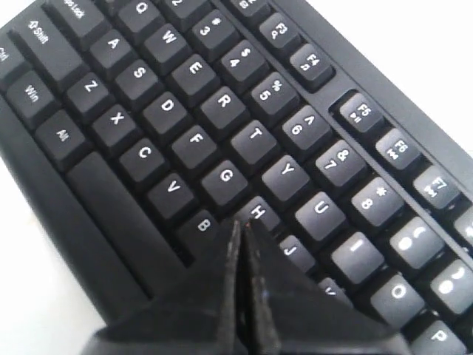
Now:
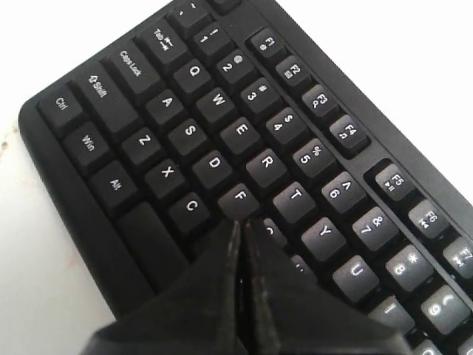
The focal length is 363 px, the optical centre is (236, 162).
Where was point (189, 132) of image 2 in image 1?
[138, 75]
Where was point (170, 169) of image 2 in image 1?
[120, 116]
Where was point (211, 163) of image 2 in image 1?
[164, 107]
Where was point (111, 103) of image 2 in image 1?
[53, 49]
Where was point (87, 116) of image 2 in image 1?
[29, 65]
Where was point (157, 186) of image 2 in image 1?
[106, 134]
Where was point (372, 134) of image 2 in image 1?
[337, 63]
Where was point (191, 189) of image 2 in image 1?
[143, 135]
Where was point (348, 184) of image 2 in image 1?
[311, 119]
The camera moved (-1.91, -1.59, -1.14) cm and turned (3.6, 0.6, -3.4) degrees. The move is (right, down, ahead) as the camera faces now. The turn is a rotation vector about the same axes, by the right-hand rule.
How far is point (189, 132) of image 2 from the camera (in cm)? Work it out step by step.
Same point in image 1: (138, 75)
Lens distortion: small
Corrected for the turn = (138, 75) rotated by (-3.6, -0.6, 3.4) degrees = (140, 93)
Parallax in x = 140 - 189 = -49 px
Pixels from centre = 140 - 236 = -96 px
Depth = (focal length * move right - pixels from centre * move ahead) / parallax = (363 * (-1.91) - (-96) * (-1.14)) / (-49) = (-693.33 - 109.44) / (-49) = -802.77 / (-49) = 16.4 cm
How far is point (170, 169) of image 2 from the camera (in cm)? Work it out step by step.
Same point in image 1: (120, 116)
Lens distortion: small
Corrected for the turn = (120, 116) rotated by (-3.6, -0.6, 3.4) degrees = (119, 132)
Parallax in x = 119 - 170 = -51 px
Pixels from centre = 119 - 236 = -117 px
Depth = (focal length * move right - pixels from centre * move ahead) / parallax = (363 * (-1.91) - (-117) * (-1.14)) / (-51) = (-693.33 - 133.38) / (-51) = -826.71 / (-51) = 16.2 cm
